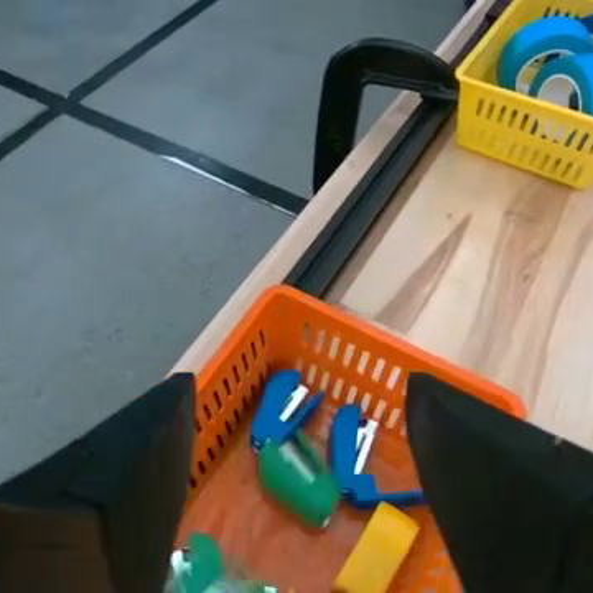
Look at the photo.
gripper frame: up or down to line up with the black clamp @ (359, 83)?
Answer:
Up.
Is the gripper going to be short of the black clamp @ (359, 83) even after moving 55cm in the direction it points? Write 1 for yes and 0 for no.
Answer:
0
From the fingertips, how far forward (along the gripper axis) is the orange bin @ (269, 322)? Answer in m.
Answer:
0.122m.
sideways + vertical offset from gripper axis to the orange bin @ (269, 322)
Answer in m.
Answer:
Left by 0.005m and down by 0.034m.
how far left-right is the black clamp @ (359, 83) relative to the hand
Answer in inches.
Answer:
Right by 2.6in.
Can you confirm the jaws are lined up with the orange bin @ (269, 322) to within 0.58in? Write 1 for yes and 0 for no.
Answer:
0
